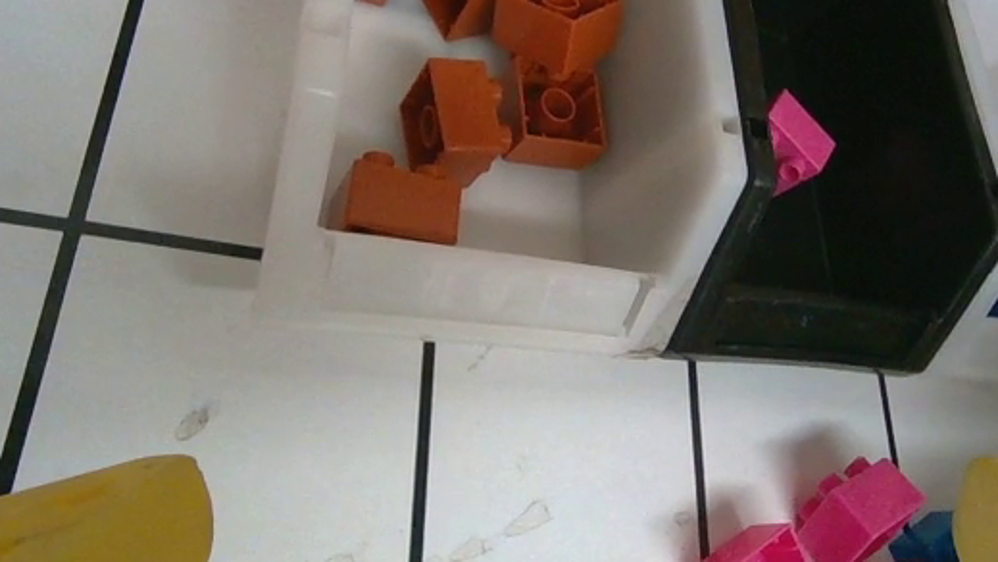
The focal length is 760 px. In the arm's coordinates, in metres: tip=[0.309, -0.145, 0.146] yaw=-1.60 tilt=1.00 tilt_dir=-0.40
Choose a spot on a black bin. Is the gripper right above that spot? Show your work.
Black bin: pixel (804, 328)
Spot straight below the gripper: (323, 536)
Offset right in the picture ≈ 0.141 m
Offset up in the picture ≈ 0.068 m
Picture right, in the arm's axes = (cos(yaw), sin(yaw)) = (cos(-1.60), sin(-1.60)) = (-0.029, -1.000)
Picture up, in the arm's axes = (-sin(yaw), cos(yaw)) = (1.000, -0.029)
Move = offset right × picture right + offset up × picture up = 0.141 × (-0.029, -1.000) + 0.068 × (1.000, -0.029) = (0.064, -0.143) m
Goal = tip + move = (0.309, -0.145) + (0.064, -0.143) = (0.373, -0.288) m
Length of the move = √(0.064² + (-0.143)²) = 0.157 m
Lined up (within 0.02 m)? 0.157 ≥ 0.02, so no
